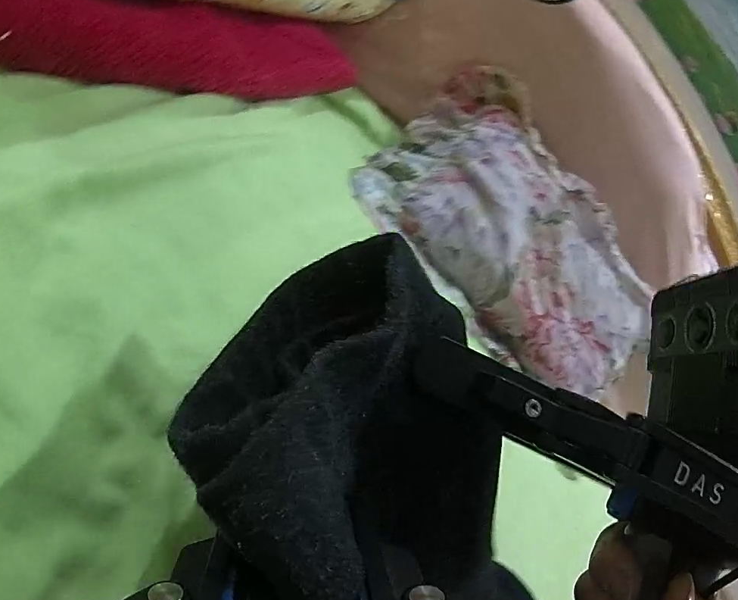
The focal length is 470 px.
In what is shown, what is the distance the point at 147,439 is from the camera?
0.478ft

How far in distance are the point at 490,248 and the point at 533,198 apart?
3.88 inches

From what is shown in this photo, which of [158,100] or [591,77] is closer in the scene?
[158,100]

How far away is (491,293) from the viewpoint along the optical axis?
0.517 metres

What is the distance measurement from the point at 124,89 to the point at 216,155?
0.255ft

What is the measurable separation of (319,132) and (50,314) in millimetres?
386

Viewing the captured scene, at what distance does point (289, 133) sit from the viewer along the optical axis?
1.357 ft

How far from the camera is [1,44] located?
164mm

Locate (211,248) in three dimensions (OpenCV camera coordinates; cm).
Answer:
(-8.1, -2.9, 23.4)

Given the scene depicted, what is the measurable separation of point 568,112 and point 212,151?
49.4 cm

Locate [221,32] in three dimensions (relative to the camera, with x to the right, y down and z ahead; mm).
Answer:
(-107, -221, 321)

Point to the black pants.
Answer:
(306,452)

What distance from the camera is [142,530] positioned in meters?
0.125

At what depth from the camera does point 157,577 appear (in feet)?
0.390

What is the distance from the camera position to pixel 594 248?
0.558 m

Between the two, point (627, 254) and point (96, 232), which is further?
point (627, 254)

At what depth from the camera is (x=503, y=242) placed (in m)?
0.513
